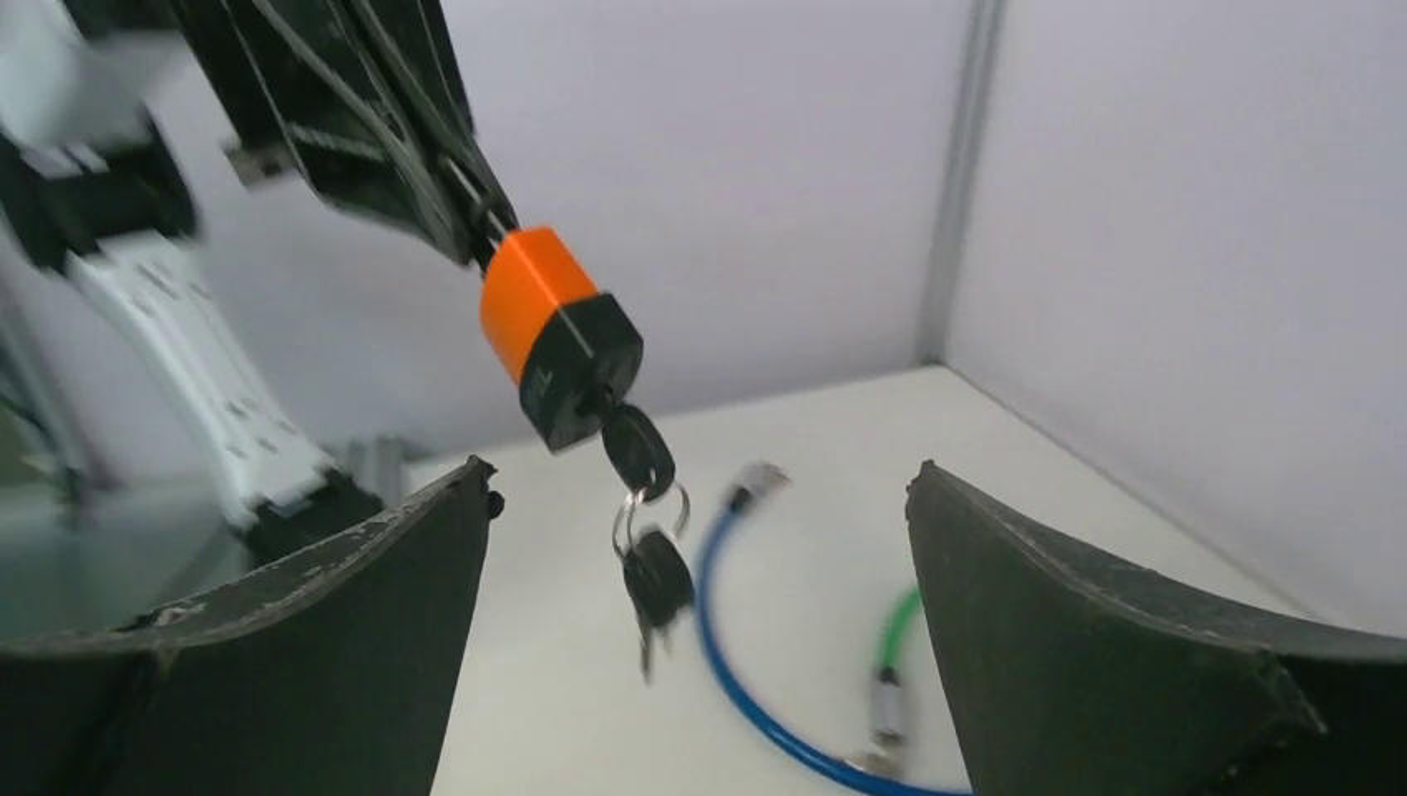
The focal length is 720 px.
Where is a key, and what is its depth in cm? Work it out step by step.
Location: (637, 451)
Edge pixels: (610, 409), (663, 493)
Size in pixels = √((663 − 610)² + (493 − 409)²) = 99 px
True size ≈ 2.4 cm
Depth = focal length × true size ÷ size in pixels = 720 × 2.4 ÷ 99 = 17.5 cm
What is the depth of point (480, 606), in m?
0.594
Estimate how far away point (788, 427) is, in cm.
83.6
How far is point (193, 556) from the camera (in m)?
0.645
